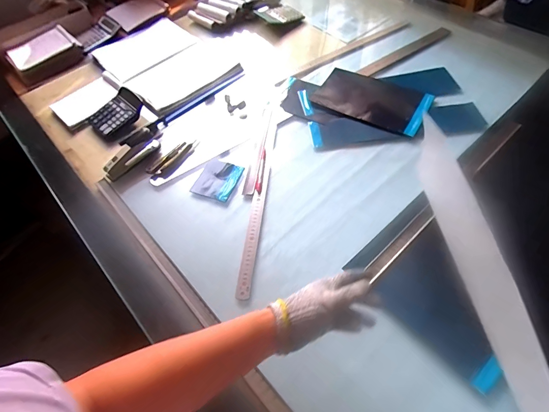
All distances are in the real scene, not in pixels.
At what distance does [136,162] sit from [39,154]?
0.360 metres

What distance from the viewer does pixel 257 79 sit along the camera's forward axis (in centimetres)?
104.4

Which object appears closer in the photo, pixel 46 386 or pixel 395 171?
pixel 46 386

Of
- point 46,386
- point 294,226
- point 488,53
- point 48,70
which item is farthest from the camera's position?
point 48,70

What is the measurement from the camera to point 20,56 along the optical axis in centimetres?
126.9

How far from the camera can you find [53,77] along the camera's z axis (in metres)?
1.191

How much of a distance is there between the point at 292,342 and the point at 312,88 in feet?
2.574

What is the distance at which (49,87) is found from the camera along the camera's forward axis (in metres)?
1.160

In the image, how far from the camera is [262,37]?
1309 mm

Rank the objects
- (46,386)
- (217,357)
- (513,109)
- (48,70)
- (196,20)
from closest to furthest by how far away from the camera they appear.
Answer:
1. (46,386)
2. (217,357)
3. (513,109)
4. (48,70)
5. (196,20)

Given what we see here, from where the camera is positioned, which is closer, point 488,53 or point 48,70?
point 488,53

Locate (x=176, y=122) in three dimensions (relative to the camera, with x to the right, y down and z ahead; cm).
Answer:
(-27.5, -23.5, 94.2)

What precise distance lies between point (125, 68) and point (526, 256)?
1289 mm

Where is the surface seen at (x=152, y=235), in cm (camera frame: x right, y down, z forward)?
(-26.6, 6.4, 73.4)

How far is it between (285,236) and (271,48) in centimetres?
89.5

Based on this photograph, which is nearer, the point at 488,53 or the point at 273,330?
the point at 273,330

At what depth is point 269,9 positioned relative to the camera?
1.336 meters

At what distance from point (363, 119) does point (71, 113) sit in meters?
0.902

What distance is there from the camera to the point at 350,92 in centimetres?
97.1

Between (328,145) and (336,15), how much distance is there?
33.13 inches

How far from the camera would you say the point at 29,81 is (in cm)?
116.5

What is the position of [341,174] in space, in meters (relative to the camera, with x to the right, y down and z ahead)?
(0.160, -0.075, 0.805)

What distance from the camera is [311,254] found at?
695mm
